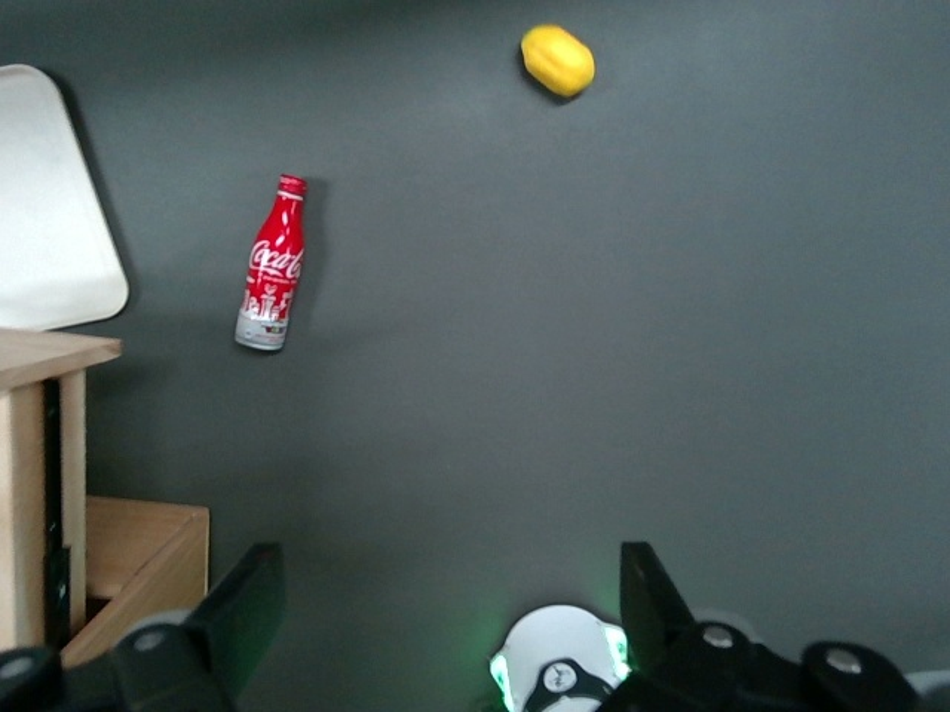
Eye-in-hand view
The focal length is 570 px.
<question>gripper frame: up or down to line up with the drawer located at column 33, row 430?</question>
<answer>down</answer>
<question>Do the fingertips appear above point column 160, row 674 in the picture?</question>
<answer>yes</answer>
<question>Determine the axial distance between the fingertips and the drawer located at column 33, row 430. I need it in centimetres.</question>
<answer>around 26.7 cm</answer>
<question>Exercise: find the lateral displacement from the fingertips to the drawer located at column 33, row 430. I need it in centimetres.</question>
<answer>left by 32.9 cm</answer>
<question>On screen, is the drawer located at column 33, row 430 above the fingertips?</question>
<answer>yes</answer>
